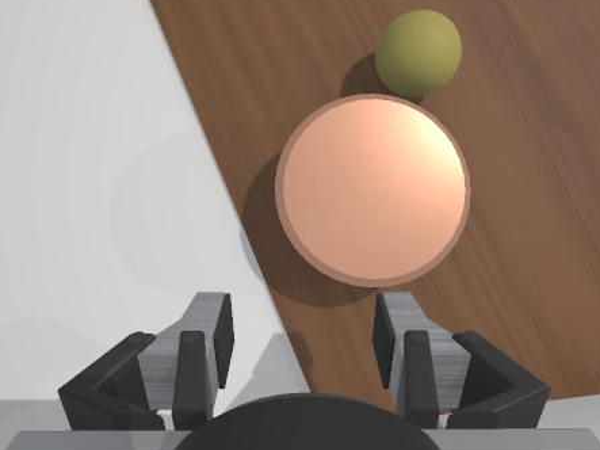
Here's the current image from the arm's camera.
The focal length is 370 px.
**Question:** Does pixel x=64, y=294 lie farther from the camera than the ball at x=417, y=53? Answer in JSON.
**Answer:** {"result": true}

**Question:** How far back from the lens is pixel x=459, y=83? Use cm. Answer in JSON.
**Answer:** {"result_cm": 18.9}

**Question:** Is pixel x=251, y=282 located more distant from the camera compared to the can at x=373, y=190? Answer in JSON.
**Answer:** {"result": true}

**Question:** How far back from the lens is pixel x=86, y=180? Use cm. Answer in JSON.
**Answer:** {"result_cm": 19.7}

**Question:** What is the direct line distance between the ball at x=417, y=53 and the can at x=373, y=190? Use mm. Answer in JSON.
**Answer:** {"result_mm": 63}

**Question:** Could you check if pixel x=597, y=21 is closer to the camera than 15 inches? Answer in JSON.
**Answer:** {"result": true}

